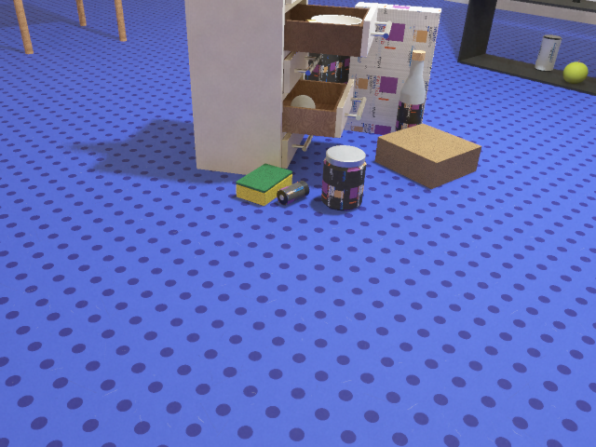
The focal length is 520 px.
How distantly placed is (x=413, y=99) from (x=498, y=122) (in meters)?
0.40

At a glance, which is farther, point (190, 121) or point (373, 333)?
point (190, 121)

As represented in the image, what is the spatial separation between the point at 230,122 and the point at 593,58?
1869 mm

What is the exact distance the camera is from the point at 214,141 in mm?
1119

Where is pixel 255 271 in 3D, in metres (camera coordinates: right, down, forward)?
(-0.069, 0.078, 0.846)

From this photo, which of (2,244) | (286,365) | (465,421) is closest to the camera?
(465,421)

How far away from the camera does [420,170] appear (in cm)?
112.6

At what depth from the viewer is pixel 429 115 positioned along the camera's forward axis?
1519mm

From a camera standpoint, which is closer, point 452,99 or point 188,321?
point 188,321

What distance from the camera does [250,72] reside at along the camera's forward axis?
3.365 ft

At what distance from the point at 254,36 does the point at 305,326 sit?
0.57 m

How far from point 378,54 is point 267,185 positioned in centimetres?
49.3

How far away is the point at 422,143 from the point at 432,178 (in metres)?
0.10

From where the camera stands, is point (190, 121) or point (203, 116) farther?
point (190, 121)

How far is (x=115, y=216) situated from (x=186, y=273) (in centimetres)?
23.6

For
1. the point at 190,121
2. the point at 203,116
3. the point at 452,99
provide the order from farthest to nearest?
the point at 452,99 → the point at 190,121 → the point at 203,116

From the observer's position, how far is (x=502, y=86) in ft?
5.94

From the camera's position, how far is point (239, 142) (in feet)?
3.64

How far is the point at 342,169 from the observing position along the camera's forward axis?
976 millimetres

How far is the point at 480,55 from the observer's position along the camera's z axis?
7.066ft

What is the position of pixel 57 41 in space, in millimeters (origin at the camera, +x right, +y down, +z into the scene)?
(-985, -745, 2130)

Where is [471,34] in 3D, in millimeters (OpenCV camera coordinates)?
(683, -741, 2047)

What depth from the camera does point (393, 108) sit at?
4.373 feet
